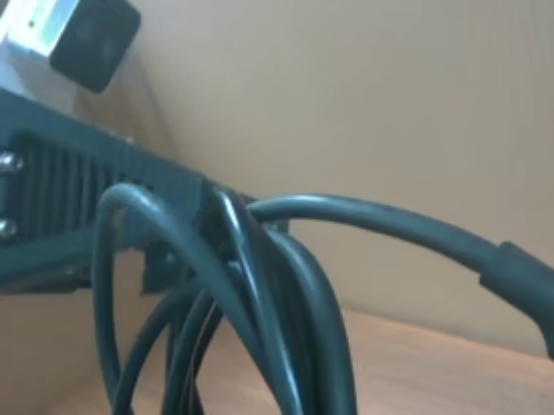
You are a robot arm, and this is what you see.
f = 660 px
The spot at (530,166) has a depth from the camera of 60.7 cm.
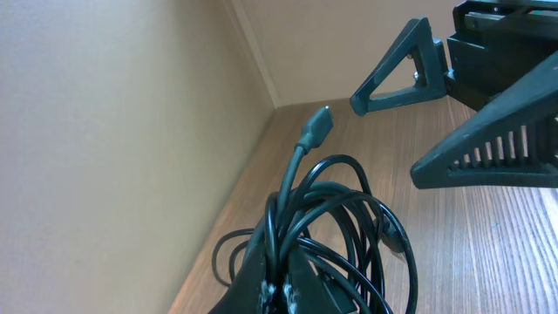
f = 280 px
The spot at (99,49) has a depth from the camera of 45.9 cm.
